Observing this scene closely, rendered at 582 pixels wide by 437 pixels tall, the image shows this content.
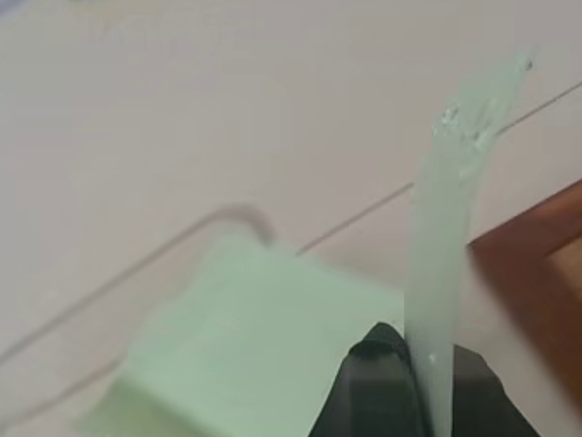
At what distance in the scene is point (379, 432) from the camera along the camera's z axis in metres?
0.067

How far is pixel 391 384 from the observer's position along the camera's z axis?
0.243 ft

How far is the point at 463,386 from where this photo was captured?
0.073 m

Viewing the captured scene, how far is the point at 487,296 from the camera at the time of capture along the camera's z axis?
8.42 inches

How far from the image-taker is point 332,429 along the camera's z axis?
70 mm

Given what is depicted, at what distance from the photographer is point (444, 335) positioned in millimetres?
79

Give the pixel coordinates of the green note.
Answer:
[461,208]

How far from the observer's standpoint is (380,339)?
8.4 cm

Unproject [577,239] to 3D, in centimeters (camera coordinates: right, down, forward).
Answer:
(8.7, 0.6, 20.2)

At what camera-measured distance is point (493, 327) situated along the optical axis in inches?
8.14
